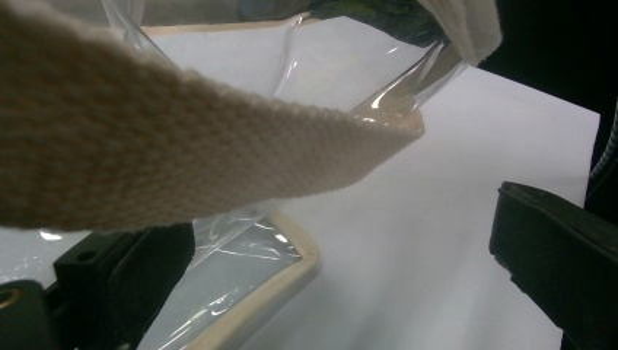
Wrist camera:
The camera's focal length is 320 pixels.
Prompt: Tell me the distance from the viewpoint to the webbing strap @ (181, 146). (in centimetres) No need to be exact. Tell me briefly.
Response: Close to 4 cm.

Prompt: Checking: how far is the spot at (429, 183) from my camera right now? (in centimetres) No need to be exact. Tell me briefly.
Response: The camera is 26 cm from the spot at (429, 183).

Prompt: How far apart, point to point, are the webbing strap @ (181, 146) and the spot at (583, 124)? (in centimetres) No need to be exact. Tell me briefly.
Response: roughly 59 cm

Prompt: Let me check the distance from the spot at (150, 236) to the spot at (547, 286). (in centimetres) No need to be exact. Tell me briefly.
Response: Around 9 cm, point to point.

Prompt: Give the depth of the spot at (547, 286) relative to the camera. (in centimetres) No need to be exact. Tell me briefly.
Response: Roughly 7 cm.

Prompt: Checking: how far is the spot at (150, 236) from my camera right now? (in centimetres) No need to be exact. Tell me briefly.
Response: Its depth is about 7 cm.

